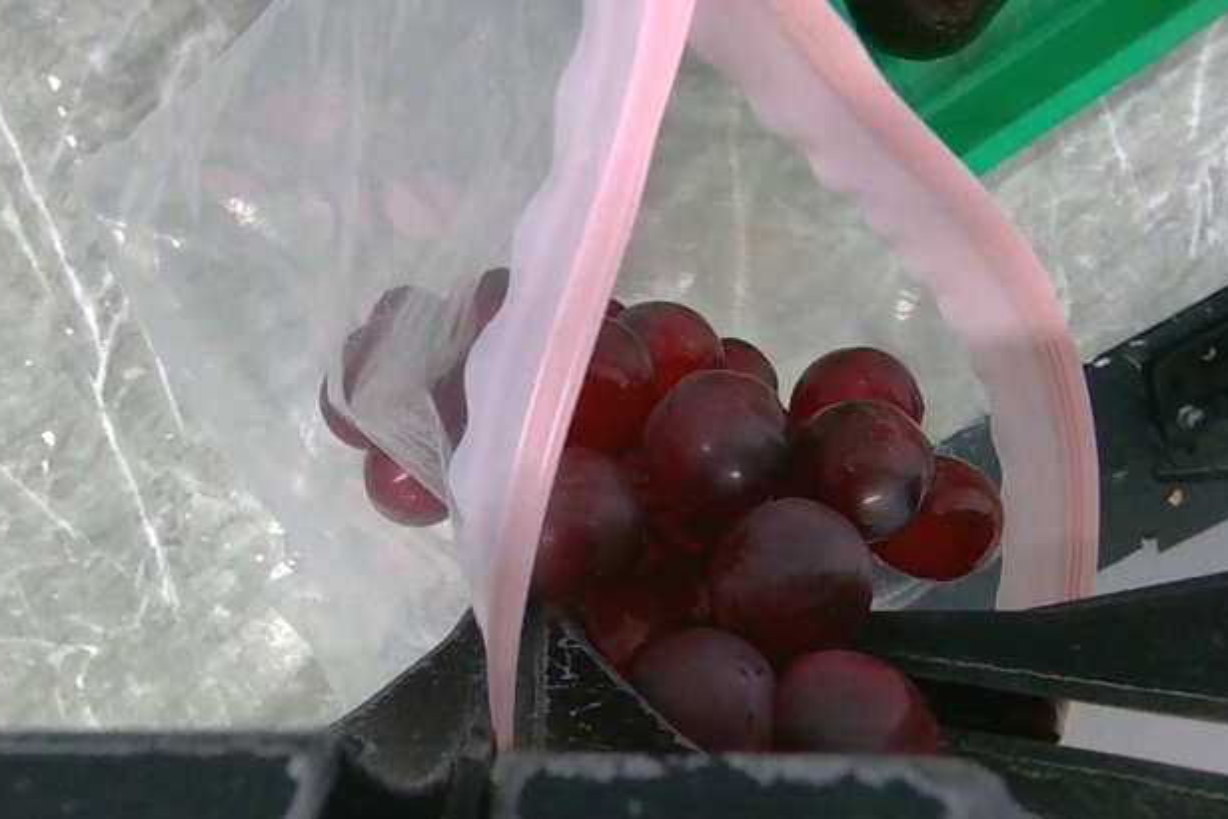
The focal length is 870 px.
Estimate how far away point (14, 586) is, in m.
0.394
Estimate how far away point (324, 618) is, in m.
0.419
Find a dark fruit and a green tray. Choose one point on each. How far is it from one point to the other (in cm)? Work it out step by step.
Dark fruit: at (859, 448), depth ~ 11.5 cm
Green tray: at (1059, 48), depth ~ 34.9 cm
Gap across the image ~ 23.8 cm
Depth gap = 34.9 - 11.5 = 23.4 cm
Straight-line distance = sqrt(gap across the image**2 + depth gap**2) = sqrt(23.8**2 + 23.4**2) = 33.4 cm
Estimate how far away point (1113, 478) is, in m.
0.445
